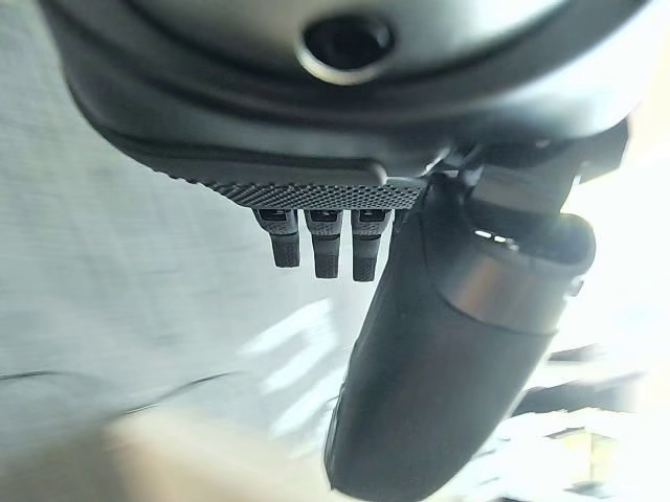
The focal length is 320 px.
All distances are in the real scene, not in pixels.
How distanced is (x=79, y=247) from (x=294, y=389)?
0.584 metres

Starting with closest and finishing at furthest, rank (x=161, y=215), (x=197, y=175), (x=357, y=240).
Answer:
(x=197, y=175) < (x=357, y=240) < (x=161, y=215)

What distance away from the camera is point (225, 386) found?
0.705m

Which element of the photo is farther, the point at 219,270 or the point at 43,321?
the point at 219,270

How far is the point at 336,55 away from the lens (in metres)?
0.043

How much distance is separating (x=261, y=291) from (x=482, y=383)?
76.9 cm

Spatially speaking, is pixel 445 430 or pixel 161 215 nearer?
pixel 445 430

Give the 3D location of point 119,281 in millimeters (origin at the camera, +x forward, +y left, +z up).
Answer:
(561, 407, -35)

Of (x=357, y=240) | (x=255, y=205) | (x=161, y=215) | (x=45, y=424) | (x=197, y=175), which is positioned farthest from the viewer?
(x=161, y=215)

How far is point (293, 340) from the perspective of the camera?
86.6cm

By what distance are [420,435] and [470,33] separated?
3.17 inches

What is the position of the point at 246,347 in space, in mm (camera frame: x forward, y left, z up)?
(752, 245, -204)

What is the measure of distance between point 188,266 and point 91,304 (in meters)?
0.175

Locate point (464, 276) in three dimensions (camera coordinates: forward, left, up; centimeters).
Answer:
(6.4, -2.3, -0.3)

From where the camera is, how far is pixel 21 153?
474 mm

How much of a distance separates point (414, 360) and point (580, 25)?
0.204 feet

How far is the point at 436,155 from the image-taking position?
5.6 centimetres

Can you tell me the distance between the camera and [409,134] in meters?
0.052

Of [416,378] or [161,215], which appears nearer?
[416,378]

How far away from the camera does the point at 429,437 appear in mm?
77

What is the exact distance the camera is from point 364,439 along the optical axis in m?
0.083

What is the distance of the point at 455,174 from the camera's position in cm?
6.2
